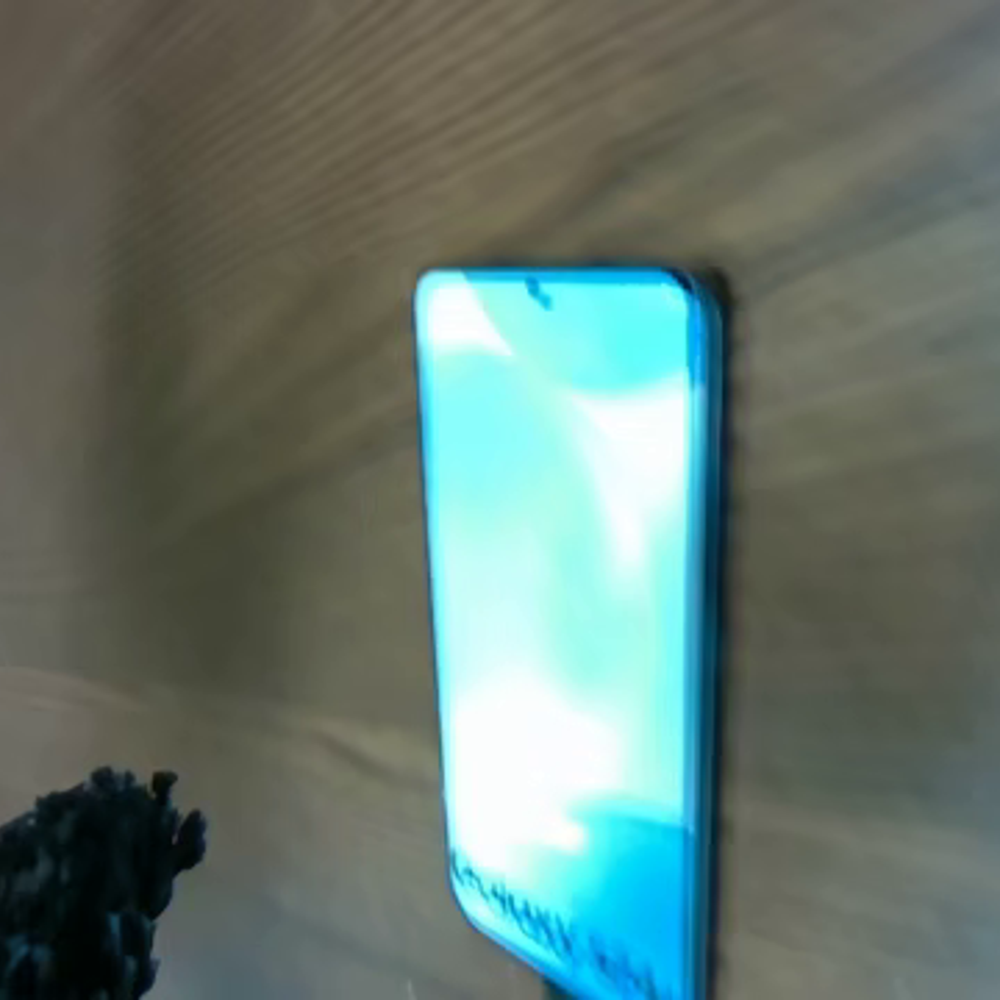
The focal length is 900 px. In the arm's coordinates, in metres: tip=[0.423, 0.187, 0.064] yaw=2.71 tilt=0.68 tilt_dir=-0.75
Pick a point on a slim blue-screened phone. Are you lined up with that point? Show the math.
Slim blue-screened phone: at (570, 351)
Going straight down, the gripper lands at: (871, 630)
Error right in the picture ~ -0.057 m
Error up in the picture ~ 0.043 m
Picture right, in the arm's axes = (cos(yaw), sin(yaw)) = (cos(2.71), sin(2.71)) = (-0.908, 0.418)
Picture up, in the arm's axes = (-sin(yaw), cos(yaw)) = (-0.418, -0.908)
Move = error right * picture right + error up * picture up = -0.057 * (-0.908, 0.418) + 0.043 * (-0.418, -0.908) = (0.034, -0.063) m
Goal = tip + move = (0.423, 0.187) + (0.034, -0.063) = (0.457, 0.124) m
Length of the move = sqrt(0.034**2 + (-0.063)**2) = 0.072 m
Lined up (within 0.02 m)? 0.072 >= 0.02, so no
